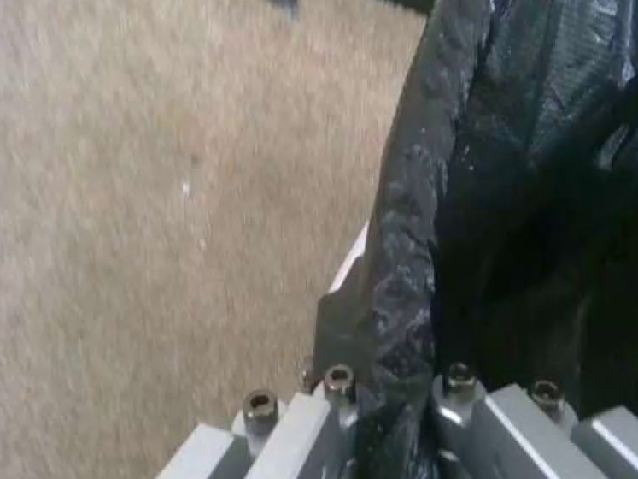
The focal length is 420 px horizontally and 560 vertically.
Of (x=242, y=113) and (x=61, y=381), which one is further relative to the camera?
(x=242, y=113)

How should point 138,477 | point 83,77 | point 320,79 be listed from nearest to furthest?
point 138,477 < point 83,77 < point 320,79

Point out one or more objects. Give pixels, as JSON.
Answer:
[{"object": "film", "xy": [394, 399]}, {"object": "trash bin", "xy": [354, 261]}]

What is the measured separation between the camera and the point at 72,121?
359mm

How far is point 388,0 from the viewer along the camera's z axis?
1.596ft

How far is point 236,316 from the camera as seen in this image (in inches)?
14.05

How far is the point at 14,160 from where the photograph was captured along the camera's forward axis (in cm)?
34.0

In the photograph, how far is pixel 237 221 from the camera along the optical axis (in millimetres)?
377

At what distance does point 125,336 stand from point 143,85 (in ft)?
0.56

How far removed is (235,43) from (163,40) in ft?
0.22

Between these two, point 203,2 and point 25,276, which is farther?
point 203,2

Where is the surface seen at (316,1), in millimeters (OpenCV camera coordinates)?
(-2, -196, 460)

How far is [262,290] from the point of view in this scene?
369mm

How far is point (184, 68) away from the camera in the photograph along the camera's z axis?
398mm

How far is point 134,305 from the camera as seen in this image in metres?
0.34

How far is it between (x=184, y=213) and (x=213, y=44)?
5.27 inches

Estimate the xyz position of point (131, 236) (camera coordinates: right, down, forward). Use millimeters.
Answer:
(-153, -2, 350)

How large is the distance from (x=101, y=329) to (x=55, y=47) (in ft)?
0.62
